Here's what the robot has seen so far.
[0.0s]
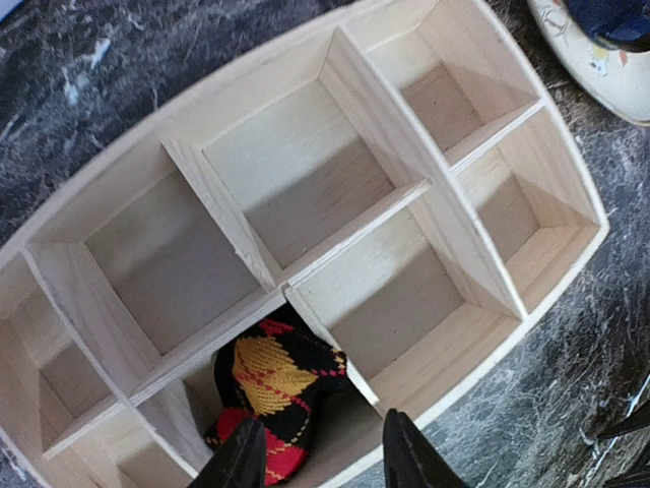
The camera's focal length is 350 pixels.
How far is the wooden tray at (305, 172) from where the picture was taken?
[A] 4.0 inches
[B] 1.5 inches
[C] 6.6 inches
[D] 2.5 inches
C
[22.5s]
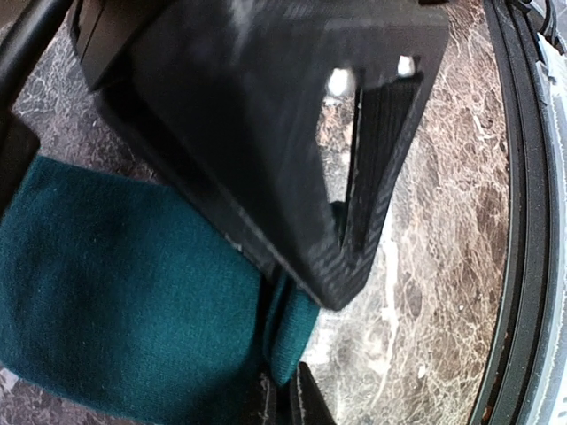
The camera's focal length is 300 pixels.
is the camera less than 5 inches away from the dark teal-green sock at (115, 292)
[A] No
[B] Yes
B
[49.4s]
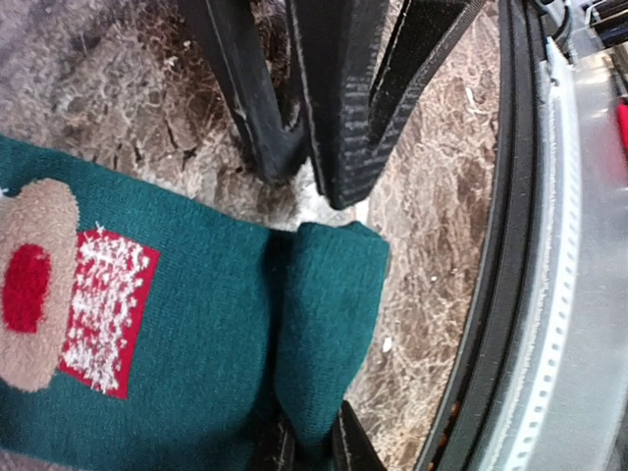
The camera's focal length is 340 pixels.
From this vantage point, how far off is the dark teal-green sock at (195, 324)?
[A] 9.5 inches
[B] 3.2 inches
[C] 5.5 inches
B
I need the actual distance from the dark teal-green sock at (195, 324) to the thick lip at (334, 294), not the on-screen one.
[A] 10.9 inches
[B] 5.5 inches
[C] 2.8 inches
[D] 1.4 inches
D
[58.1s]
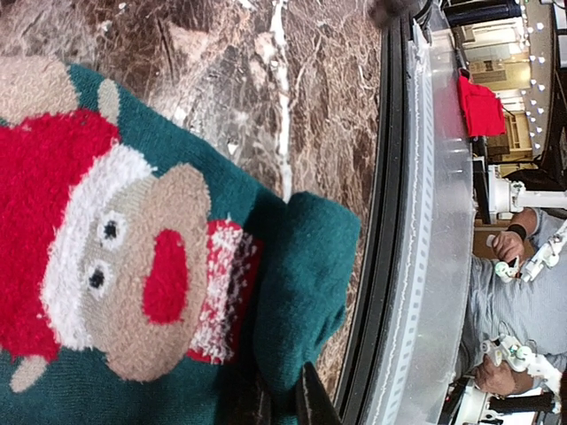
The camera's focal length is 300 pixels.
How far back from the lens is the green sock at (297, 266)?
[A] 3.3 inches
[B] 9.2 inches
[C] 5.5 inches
A
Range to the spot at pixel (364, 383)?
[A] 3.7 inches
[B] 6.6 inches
B
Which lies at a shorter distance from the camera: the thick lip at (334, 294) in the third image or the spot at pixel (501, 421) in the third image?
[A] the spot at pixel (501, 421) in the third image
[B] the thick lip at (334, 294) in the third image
B
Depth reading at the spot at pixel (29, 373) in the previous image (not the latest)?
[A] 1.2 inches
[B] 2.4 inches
B
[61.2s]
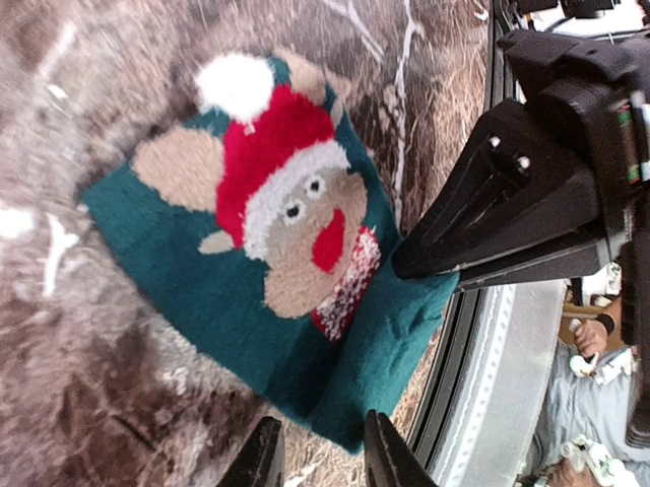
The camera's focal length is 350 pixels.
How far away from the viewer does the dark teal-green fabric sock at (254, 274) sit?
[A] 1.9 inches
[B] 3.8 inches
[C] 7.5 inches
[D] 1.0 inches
B
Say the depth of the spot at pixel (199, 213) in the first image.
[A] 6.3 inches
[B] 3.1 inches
A
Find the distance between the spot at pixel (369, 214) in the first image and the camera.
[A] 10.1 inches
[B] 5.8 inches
B
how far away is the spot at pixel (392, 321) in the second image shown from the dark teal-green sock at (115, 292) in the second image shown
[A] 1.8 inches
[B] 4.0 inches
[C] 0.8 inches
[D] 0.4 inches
B
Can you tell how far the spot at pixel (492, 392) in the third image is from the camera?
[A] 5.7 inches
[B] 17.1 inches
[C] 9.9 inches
A
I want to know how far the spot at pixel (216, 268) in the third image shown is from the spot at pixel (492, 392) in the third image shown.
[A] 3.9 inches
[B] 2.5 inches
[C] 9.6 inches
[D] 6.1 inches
D
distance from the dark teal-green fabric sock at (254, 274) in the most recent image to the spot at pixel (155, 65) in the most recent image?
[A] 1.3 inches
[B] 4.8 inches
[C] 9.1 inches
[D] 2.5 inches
D
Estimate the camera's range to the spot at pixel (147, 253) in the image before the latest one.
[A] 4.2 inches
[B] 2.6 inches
B
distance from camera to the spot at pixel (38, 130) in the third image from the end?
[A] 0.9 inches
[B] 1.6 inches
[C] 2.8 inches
C
